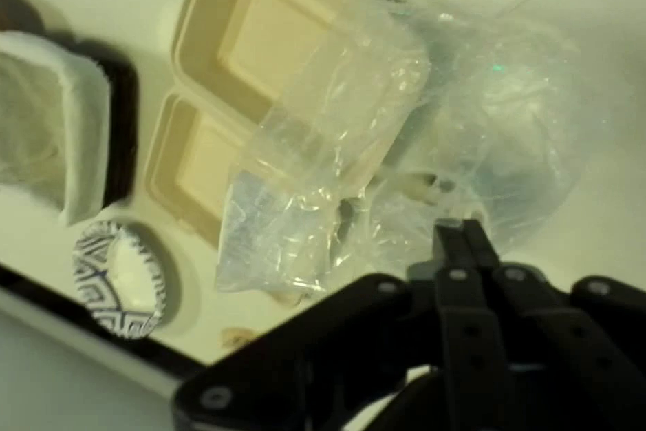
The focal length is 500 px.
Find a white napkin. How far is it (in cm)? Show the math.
Pixel: (44, 84)
Endpoints: (44, 39), (44, 204)
Span in pixels = 204 − 39 = 165 px
Physical span ≈ 18.7 cm
Depth = focal length × physical span / span in pixels = 500 × 18.7 / 165 = 56.7 cm
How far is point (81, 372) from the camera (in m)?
0.750
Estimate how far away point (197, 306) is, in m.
0.629
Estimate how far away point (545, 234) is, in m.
0.427
